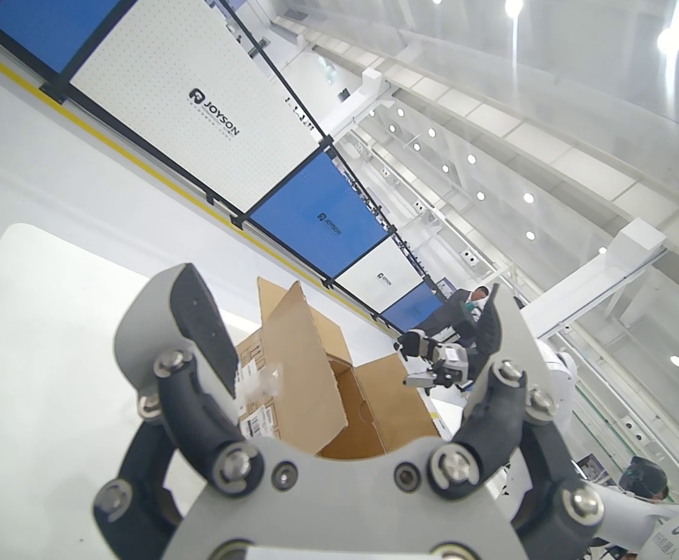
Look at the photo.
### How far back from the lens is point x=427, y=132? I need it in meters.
7.97 meters.

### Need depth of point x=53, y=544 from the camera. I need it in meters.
0.26 meters.

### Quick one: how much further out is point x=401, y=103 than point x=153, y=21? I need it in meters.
6.36 meters.

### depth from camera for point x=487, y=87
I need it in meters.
6.48 meters.

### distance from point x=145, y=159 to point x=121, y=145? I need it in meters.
0.18 meters.

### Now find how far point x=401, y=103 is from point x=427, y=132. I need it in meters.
1.11 meters.

